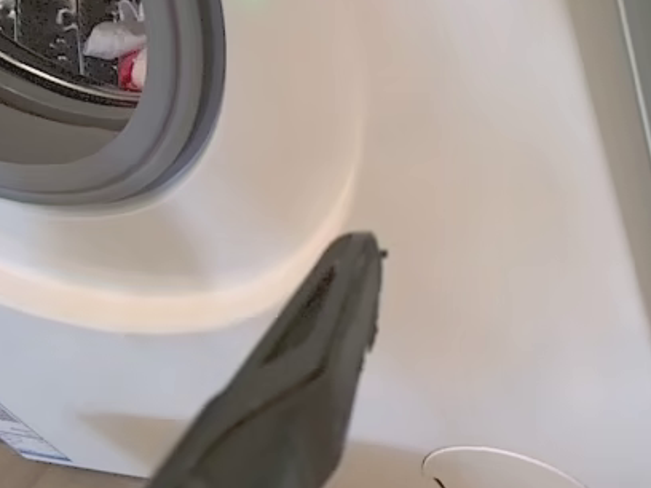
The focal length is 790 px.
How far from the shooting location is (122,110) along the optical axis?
19.46 inches

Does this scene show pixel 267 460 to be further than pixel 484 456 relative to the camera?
No

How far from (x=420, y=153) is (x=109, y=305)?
0.278 meters

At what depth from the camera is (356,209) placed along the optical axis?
0.328 m

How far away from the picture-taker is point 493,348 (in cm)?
36.3

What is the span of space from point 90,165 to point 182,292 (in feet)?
0.298

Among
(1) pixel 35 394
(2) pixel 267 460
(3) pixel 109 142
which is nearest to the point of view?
(2) pixel 267 460

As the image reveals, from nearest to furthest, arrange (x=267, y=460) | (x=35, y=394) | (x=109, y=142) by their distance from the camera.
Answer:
1. (x=267, y=460)
2. (x=109, y=142)
3. (x=35, y=394)

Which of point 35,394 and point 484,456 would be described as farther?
point 35,394

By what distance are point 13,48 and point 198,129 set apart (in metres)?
0.233

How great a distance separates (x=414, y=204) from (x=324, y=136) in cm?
4.9

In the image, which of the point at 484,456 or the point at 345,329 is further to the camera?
the point at 484,456

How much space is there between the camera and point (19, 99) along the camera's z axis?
517 mm

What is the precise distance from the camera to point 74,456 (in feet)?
2.419

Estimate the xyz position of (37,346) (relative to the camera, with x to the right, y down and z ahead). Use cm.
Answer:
(-18.2, 6.5, 58.2)

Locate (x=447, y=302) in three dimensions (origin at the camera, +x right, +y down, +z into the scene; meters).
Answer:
(0.055, 0.027, 0.350)

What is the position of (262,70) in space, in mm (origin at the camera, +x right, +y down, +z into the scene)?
(-25, -69, 321)

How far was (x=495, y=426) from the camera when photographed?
0.419 meters

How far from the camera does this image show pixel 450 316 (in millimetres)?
357

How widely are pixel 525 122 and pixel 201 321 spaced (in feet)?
0.849

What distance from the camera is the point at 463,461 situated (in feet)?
1.517

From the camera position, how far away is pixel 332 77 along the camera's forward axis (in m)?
0.301

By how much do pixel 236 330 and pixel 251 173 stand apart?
0.353ft
